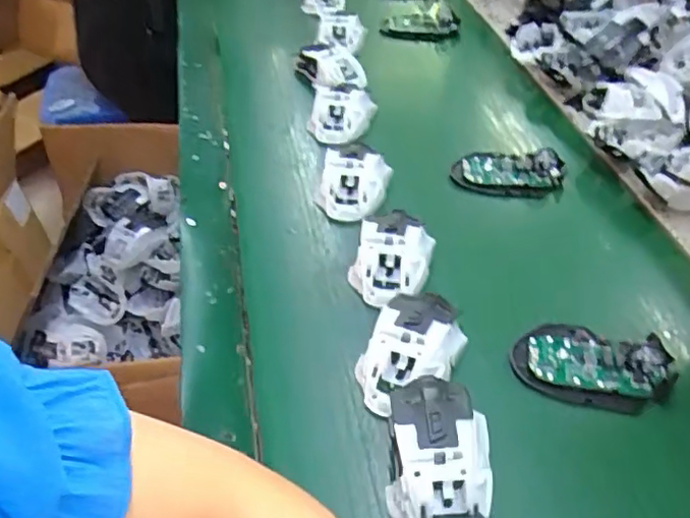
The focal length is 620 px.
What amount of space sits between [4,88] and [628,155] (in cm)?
176.8

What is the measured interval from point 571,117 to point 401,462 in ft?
1.575

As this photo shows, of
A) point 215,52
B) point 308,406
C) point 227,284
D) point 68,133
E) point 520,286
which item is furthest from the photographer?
point 68,133

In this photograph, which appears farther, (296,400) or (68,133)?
(68,133)

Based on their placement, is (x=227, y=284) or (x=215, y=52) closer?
(x=227, y=284)

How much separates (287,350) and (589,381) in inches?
9.39

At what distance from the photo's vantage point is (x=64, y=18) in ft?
6.914

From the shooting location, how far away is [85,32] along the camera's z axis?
1.390m

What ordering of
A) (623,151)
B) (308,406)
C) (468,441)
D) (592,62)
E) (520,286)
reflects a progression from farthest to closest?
1. (520,286)
2. (592,62)
3. (623,151)
4. (308,406)
5. (468,441)

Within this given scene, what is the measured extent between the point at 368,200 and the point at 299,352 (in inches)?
7.24

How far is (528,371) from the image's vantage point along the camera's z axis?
46.1 centimetres

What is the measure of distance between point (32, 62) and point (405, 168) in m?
1.630

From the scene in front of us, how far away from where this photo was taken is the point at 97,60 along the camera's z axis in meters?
1.408

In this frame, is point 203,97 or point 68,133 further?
point 68,133

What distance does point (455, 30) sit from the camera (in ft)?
3.003

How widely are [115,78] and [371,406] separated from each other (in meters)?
1.191

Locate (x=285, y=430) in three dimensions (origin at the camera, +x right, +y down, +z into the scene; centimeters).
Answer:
(-4.3, 12.7, 45.2)

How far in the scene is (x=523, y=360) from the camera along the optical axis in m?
0.475

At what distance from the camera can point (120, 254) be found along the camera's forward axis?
3.287ft

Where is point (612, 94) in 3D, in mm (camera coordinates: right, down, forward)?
(297, -182, 687)

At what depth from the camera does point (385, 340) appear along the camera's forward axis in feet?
1.516

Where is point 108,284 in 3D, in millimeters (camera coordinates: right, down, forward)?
(-374, 43, 1012)

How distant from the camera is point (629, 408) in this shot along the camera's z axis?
436 mm
